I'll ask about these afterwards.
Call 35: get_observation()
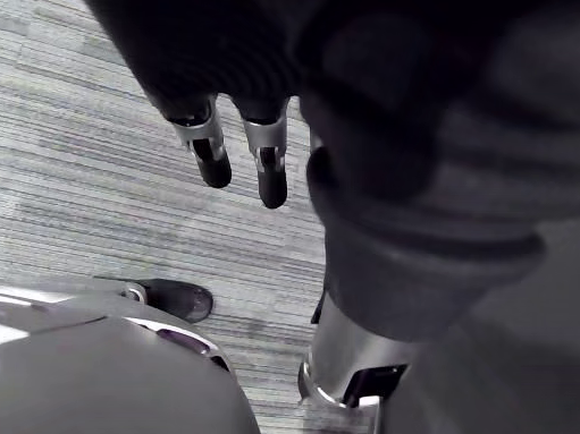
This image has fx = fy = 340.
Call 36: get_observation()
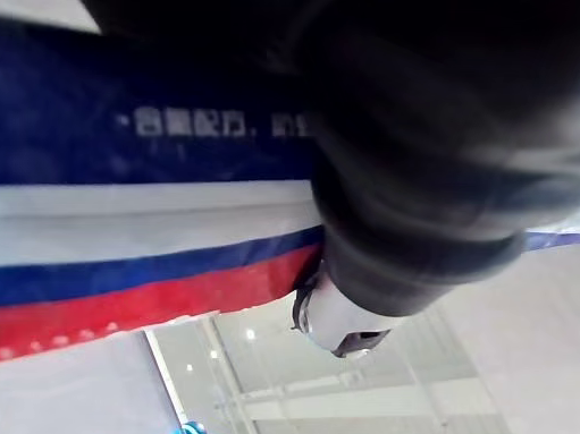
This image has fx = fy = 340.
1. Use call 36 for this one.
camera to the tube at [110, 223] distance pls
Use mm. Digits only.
63
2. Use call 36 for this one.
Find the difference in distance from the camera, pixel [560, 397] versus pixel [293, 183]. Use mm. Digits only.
683
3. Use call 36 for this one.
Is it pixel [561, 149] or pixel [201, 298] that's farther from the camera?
pixel [201, 298]
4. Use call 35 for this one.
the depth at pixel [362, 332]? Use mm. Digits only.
94
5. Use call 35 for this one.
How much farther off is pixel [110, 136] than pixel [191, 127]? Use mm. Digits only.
433
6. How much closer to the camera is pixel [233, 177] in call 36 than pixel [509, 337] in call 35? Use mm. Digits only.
165
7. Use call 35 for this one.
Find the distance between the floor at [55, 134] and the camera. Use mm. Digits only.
558
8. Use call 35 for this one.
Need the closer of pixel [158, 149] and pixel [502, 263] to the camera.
pixel [502, 263]
